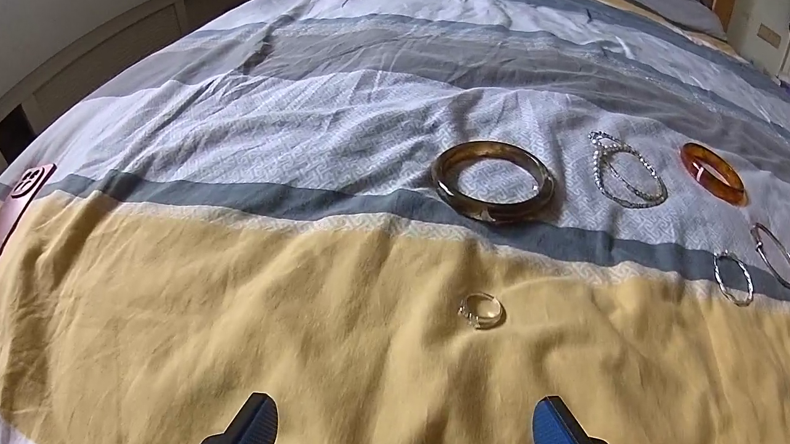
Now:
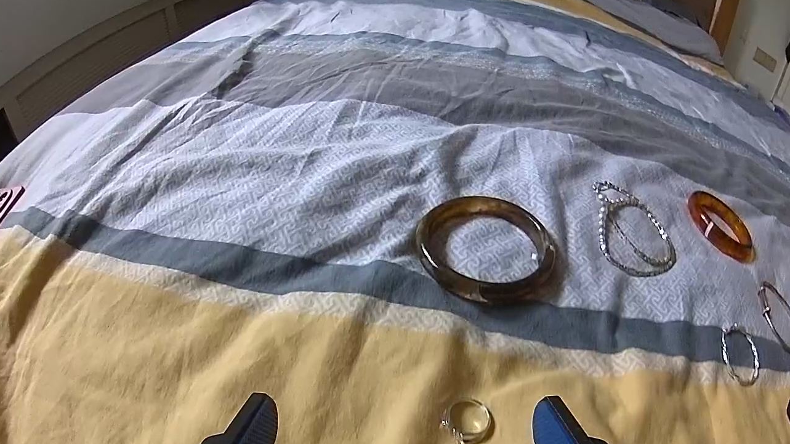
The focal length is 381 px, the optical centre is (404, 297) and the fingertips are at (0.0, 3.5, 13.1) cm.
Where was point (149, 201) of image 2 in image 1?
[189, 157]
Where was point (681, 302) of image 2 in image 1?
[672, 228]
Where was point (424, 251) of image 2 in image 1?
[439, 182]
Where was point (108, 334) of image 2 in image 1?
[155, 264]
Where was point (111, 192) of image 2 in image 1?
[152, 152]
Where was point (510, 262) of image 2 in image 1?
[514, 191]
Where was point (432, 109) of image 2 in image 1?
[442, 76]
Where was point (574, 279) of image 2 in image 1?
[572, 205]
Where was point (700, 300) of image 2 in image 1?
[691, 229]
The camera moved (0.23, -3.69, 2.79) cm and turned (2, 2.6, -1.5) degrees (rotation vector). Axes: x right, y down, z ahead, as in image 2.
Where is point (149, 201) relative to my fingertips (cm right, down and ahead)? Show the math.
Match in image 1: (189, 157)
Lens distortion: too large to triangulate
Depth by eye ≈ 21.0 cm
Right of the camera ≈ -17.3 cm
Down from the camera ≈ -6.5 cm
From the fingertips = (right, down, depth) - fingertips = (-17.3, -6.5, 21.0) - (0.0, 3.5, 13.1) = (-17.3, -10.0, 7.9) cm
Between the fingers? no
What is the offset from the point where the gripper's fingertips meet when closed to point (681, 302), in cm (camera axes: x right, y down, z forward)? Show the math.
Match in image 1: (672, 228)
Lens distortion: too large to triangulate
Depth by eye ≈ 18.9 cm
Right of the camera ≈ 17.1 cm
Down from the camera ≈ 0.3 cm
From the fingertips = (right, down, depth) - fingertips = (17.1, 0.3, 18.9) - (0.0, 3.5, 13.1) = (17.1, -3.2, 5.8) cm
Between the fingers? no
